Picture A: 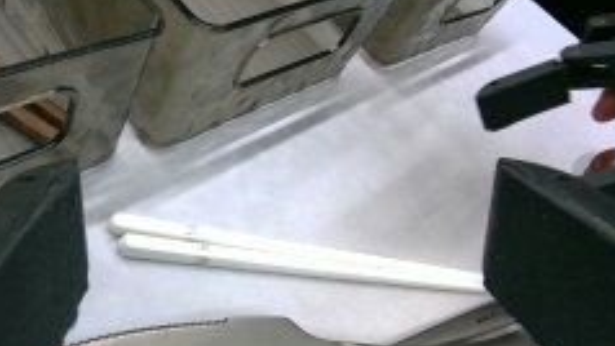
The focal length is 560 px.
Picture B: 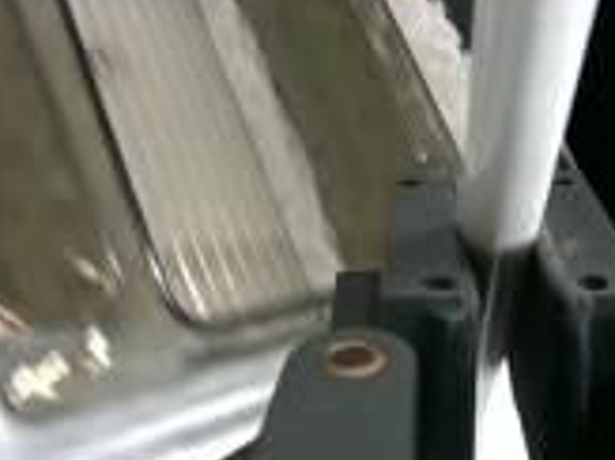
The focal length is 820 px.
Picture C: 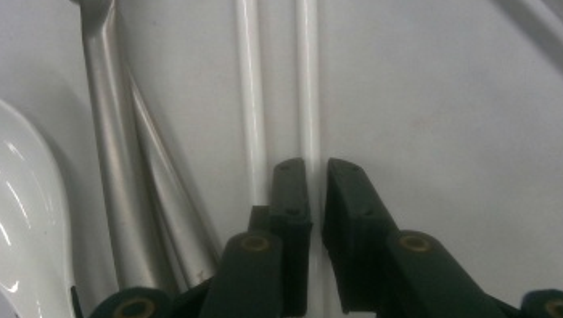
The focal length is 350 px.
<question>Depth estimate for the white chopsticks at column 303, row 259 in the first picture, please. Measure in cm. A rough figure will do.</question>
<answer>25cm</answer>
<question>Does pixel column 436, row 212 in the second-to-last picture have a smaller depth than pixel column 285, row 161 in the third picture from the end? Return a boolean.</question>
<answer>true</answer>
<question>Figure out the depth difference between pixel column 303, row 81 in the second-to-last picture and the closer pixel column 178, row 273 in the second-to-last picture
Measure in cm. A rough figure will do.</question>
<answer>6cm</answer>
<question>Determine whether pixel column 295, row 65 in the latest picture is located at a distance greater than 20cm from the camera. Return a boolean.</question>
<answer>false</answer>
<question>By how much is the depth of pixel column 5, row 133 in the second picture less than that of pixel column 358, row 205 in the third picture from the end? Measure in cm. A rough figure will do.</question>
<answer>8cm</answer>
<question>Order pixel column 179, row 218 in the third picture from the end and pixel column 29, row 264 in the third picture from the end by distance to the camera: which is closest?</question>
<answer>pixel column 29, row 264 in the third picture from the end</answer>
